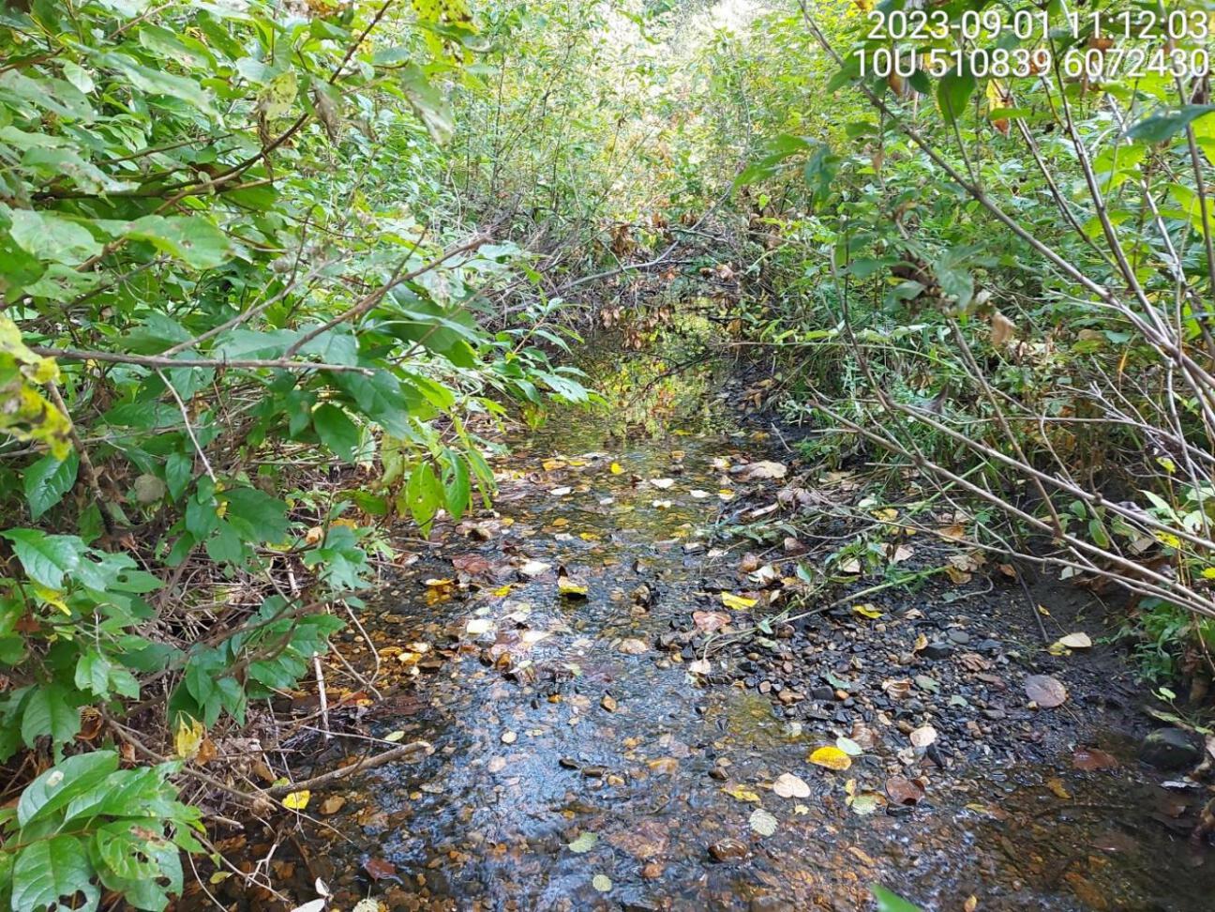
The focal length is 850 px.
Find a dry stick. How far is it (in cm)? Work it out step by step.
Position in the image: (197, 360)
Opposite edges: (32, 350), (372, 370)
Size in the image = sqrt((372 - 32)^2 + (370 - 350)^2) = 341 px
Physical size: about 31.4 cm
Distance = focal length * physical size / size in the image = 850 * 31.4 / 341 = 78.3 cm
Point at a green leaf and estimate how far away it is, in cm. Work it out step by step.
Position in the image: (184, 238)
Opposite edges: (130, 222), (231, 251)
Size in the image = sqrt((231 - 130)^2 + (251 - 222)^2) = 105 px
Physical size: about 9.2 cm
Distance = focal length * physical size / size in the image = 850 * 9.2 / 105 = 74.5 cm
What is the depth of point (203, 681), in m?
1.103
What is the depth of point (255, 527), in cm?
103.3
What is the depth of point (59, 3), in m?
0.918
